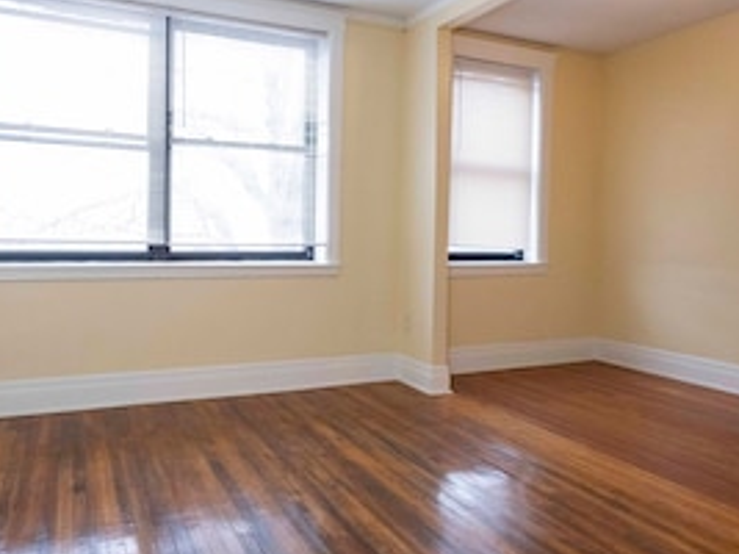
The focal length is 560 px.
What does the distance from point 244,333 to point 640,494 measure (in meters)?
2.23

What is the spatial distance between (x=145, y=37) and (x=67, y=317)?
1751 mm

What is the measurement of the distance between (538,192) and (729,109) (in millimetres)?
1339

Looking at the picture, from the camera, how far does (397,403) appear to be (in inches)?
143

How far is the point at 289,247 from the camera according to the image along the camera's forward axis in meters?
3.84

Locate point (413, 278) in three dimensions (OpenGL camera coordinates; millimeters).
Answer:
(236, 19, -4016)

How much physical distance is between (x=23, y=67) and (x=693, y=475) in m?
3.96

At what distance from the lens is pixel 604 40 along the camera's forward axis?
183 inches

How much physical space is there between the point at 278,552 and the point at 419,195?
2.59m

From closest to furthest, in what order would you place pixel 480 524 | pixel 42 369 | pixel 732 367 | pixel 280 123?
pixel 480 524, pixel 42 369, pixel 280 123, pixel 732 367

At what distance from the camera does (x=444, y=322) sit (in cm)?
395

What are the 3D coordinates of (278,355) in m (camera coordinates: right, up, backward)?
(-0.67, -0.50, -3.74)

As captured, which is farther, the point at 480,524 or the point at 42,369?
the point at 42,369

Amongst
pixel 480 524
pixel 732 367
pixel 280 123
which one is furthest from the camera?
pixel 732 367

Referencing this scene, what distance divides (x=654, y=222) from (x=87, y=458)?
4.35 m

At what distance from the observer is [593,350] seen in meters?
5.24

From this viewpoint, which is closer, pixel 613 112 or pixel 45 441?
pixel 45 441

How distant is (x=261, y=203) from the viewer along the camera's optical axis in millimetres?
3687

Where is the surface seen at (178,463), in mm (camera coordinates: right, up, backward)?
(-907, -837, -2519)

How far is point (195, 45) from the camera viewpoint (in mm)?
3327

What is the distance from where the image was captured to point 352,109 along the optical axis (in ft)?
12.8

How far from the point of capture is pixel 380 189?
4.06 m

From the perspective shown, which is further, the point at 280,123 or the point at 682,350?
the point at 682,350
